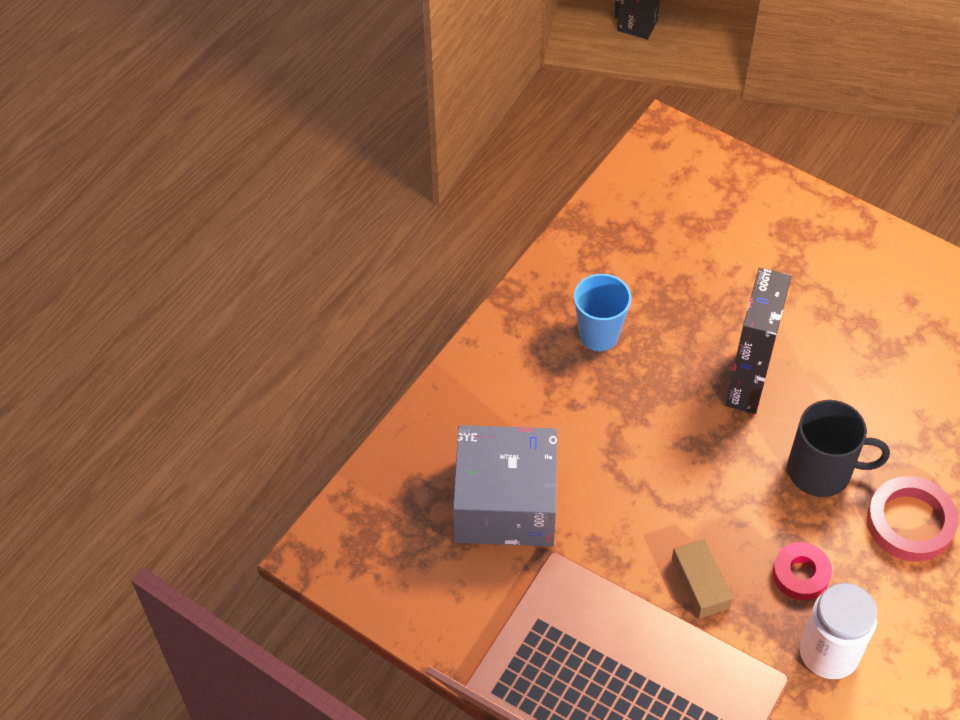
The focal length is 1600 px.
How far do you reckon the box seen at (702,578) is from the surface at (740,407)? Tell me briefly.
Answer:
About 0.27 m apart.
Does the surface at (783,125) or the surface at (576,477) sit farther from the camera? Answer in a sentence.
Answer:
The surface at (783,125) lies farther out.
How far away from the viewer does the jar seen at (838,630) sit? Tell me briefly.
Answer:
Maybe 1.81 m.
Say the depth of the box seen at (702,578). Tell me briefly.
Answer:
Somewhere near 1.95 m.
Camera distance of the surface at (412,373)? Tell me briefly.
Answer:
Somewhere near 3.04 m.
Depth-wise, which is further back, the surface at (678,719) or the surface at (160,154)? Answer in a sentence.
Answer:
The surface at (160,154) sits farther back.
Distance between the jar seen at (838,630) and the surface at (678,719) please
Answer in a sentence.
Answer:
They're about 0.22 m apart.
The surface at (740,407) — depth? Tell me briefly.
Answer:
Maybe 2.11 m.
